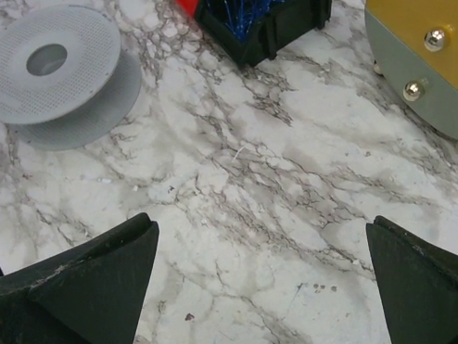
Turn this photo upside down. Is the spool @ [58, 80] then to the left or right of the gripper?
right
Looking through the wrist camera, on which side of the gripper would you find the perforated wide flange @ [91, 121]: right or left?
left
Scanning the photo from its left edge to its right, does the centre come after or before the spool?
after
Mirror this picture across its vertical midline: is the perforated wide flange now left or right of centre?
right
